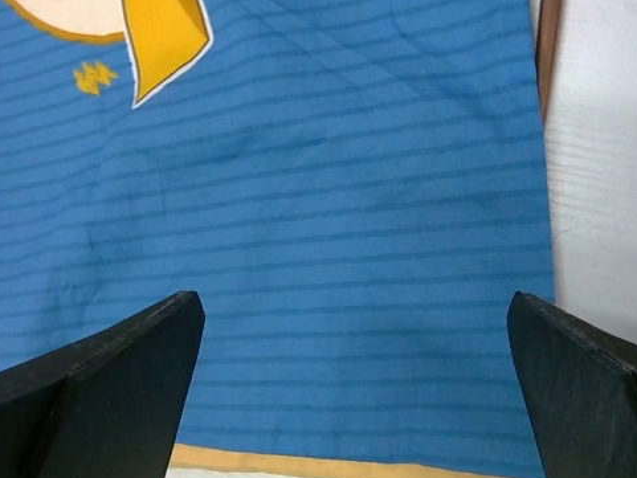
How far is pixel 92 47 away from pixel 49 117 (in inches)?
1.98

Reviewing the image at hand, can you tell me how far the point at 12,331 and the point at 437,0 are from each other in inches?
12.28

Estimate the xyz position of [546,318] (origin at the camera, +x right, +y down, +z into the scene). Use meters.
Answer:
(0.051, 0.018, 0.114)

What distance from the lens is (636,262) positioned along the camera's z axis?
0.203m

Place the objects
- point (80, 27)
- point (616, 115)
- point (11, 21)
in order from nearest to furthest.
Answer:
point (616, 115)
point (80, 27)
point (11, 21)

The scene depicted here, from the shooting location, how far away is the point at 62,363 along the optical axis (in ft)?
0.310

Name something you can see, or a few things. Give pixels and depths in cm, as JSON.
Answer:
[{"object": "mat", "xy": [330, 179], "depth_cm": 25.2}]

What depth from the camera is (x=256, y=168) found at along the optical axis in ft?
0.873

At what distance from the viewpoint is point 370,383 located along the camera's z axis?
0.246 meters

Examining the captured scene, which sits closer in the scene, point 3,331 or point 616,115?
point 616,115

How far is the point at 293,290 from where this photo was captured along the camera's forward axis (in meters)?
0.262

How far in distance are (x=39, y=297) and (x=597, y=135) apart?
31.7cm

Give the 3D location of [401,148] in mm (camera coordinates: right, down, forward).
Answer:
(39, -41, 238)

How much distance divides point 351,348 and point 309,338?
2.2 centimetres

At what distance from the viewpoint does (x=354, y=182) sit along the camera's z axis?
24.7 cm

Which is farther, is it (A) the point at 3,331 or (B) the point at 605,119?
(A) the point at 3,331

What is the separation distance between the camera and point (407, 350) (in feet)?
0.784

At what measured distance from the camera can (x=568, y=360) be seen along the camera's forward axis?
10.2 cm
